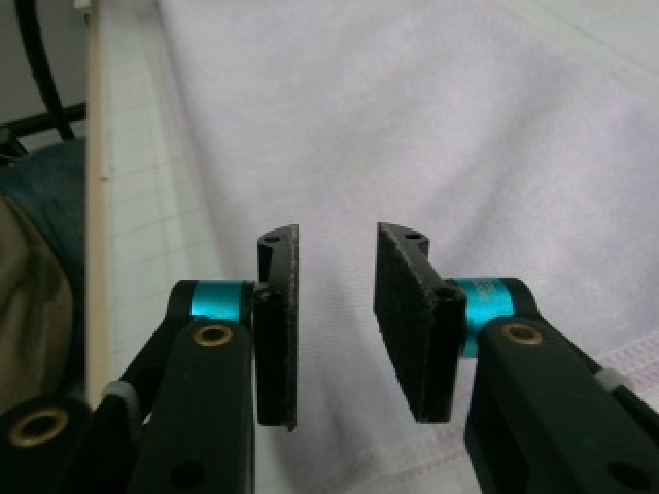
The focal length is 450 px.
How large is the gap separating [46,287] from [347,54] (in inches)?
9.92

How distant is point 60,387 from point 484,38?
0.331 m

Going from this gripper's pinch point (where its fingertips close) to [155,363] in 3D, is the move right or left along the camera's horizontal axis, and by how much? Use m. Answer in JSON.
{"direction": "left", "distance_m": 0.027}

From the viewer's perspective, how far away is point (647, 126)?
207 millimetres

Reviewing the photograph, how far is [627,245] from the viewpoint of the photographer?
6.67 inches

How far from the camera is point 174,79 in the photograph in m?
0.268

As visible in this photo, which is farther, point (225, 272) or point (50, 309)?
point (50, 309)

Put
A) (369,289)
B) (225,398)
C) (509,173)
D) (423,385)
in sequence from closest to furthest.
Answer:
(225,398), (423,385), (369,289), (509,173)

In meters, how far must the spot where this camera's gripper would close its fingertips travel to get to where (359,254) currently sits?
0.063

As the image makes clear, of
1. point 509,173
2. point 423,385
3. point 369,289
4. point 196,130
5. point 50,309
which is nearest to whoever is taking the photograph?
point 423,385

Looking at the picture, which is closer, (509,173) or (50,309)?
(509,173)

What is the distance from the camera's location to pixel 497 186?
191 mm

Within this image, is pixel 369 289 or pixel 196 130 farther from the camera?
pixel 196 130

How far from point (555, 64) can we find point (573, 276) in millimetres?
134

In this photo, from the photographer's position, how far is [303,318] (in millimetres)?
159

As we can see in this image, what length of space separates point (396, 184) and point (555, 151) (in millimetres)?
70

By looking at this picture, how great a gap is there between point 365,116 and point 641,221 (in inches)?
4.89

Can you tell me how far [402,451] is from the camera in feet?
0.429

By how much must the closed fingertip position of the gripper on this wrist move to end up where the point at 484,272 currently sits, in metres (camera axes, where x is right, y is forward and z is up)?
(0.056, 0.053, -0.003)

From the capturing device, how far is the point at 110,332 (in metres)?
0.161

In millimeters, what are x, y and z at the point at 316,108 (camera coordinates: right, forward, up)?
(-8, 236, 73)

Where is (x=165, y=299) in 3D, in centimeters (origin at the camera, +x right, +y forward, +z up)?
(-6.4, 16.9, -2.0)

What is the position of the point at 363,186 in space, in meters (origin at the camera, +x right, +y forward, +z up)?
(0.014, 0.197, 0.026)

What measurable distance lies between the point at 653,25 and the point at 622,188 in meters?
0.132

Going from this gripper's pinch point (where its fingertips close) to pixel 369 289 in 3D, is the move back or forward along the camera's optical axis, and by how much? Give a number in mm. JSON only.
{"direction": "forward", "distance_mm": 52}

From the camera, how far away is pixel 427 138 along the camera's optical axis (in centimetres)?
21.3

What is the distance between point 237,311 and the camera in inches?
3.14
